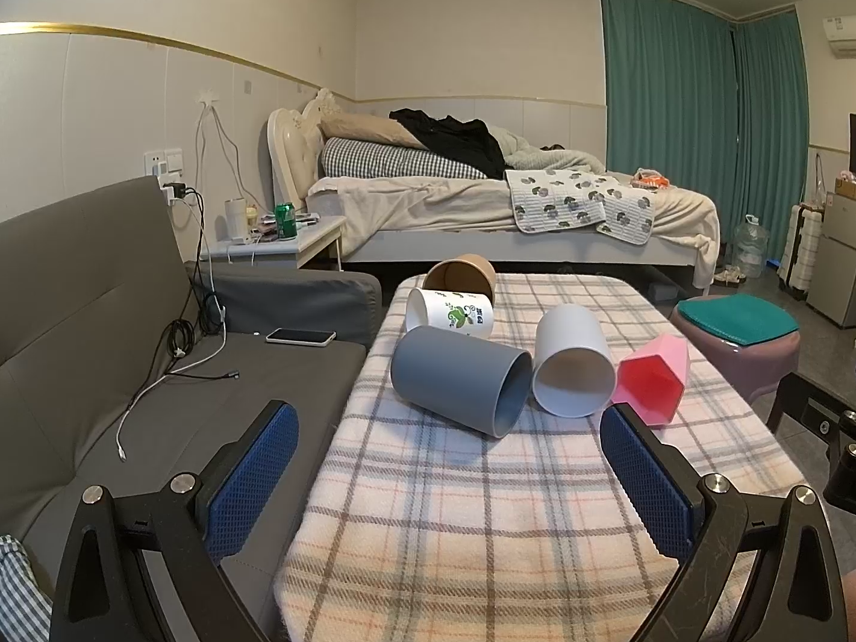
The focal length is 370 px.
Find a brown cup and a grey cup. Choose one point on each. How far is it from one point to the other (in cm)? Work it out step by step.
Brown cup: at (469, 271), depth: about 44.3 cm
Grey cup: at (476, 383), depth: about 25.8 cm
Gap in the image plane: about 9.3 cm
Depth gap = 44.3 - 25.8 = 18.5 cm
Distance = sqrt(gap in the image plane^2 + depth gap^2) = sqrt(9.3^2 + 18.5^2) = 20.7 cm
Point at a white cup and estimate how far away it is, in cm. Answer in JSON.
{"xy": [573, 380], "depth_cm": 30.3}
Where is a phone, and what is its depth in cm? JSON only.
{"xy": [285, 334], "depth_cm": 84.0}
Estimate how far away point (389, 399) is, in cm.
32.5
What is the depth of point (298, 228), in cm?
121.5
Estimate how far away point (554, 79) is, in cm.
260.3
